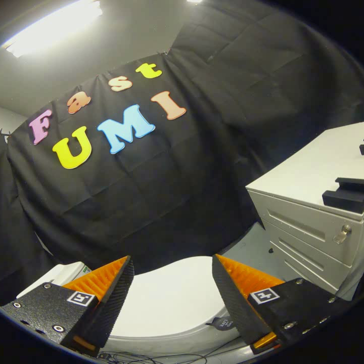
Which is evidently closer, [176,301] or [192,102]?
[176,301]

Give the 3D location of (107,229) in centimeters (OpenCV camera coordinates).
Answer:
(-51.3, 37.0, 101.1)

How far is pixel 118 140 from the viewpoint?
3.444 feet

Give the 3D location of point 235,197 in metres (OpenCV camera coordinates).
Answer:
(0.426, 0.131, 1.255)

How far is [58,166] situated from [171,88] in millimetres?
1106

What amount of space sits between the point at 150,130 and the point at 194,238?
3.124ft

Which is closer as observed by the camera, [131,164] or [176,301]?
[176,301]

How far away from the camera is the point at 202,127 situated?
1182mm

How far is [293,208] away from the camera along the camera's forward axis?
1.012 ft

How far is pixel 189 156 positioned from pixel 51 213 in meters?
1.114

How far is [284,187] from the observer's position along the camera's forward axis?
1.201 ft

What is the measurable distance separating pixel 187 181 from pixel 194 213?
26.7 centimetres

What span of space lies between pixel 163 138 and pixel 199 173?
38.5 centimetres

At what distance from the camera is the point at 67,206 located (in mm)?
945

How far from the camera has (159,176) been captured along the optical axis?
1.107 m

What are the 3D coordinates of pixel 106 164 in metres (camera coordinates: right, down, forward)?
(-0.506, -0.139, 1.030)

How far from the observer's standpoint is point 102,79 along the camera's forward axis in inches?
41.03

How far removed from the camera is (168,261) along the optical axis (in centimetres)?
111.1

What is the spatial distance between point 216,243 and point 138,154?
38.02 inches

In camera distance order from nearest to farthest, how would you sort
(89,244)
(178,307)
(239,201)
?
(178,307), (89,244), (239,201)

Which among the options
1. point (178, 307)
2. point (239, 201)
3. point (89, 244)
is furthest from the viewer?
point (239, 201)

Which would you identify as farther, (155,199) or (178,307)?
(155,199)

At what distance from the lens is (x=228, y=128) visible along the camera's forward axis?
1.109 metres
